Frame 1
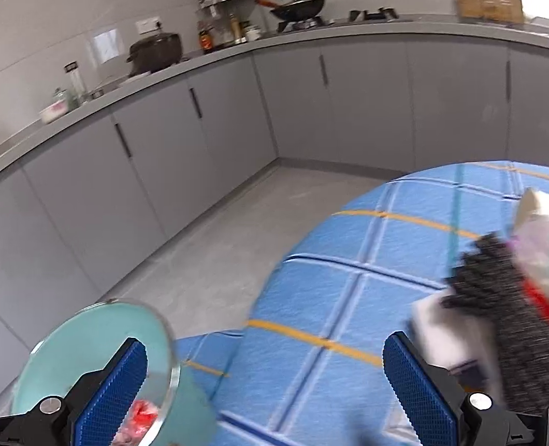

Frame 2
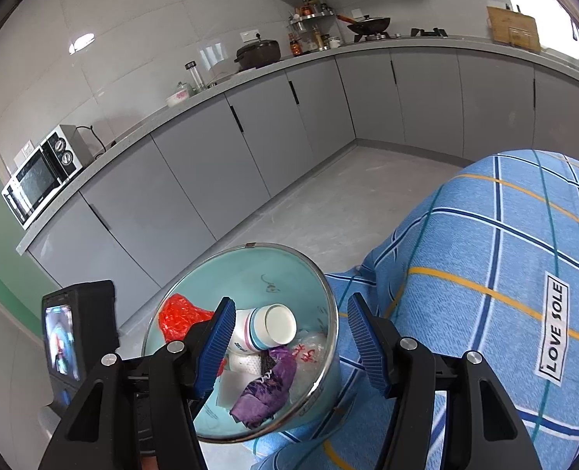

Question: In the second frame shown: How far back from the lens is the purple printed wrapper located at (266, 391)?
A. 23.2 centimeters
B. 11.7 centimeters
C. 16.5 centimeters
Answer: C

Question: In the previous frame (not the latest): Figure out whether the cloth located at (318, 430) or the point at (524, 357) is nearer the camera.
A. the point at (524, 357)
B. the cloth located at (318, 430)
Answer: A

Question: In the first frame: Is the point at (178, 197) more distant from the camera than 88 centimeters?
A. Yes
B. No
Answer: A

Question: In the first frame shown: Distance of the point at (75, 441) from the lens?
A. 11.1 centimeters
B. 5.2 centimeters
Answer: B

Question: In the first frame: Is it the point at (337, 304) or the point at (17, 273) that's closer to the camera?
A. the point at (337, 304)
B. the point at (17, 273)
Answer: A

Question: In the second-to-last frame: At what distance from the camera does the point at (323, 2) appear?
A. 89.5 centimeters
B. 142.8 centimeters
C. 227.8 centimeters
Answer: B

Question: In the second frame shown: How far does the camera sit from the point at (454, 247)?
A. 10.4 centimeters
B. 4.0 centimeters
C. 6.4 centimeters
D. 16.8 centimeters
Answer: D

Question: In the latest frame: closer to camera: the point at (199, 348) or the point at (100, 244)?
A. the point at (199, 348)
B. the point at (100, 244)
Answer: A

